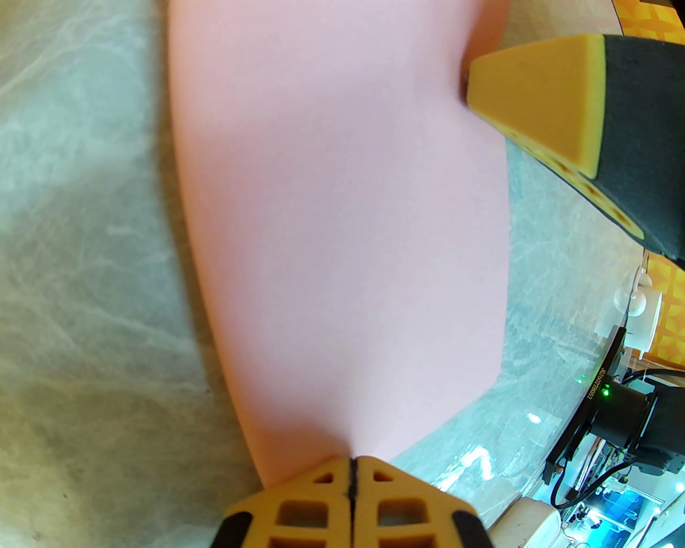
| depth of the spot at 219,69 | 0.05 m |
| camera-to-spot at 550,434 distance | 0.23 m |
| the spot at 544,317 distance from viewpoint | 0.15 m |
